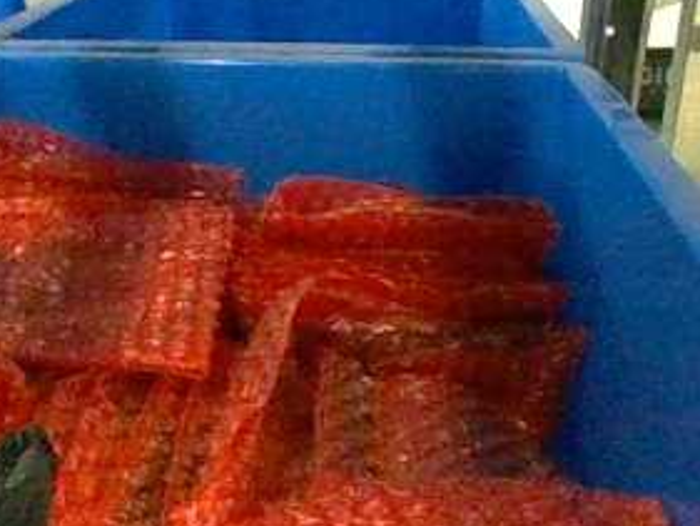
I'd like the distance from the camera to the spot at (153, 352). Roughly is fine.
The spot at (153, 352) is at a depth of 391 millimeters.

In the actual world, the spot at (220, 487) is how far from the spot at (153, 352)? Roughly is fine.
The spot at (153, 352) lies at a distance from the spot at (220, 487) of about 89 millimeters.

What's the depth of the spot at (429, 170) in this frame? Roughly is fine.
The spot at (429, 170) lies at roughly 560 millimeters from the camera.

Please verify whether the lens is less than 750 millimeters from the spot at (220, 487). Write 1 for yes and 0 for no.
1

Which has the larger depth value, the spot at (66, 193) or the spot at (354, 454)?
Depth comparison of the spot at (66, 193) and the spot at (354, 454): the farther is the spot at (66, 193).

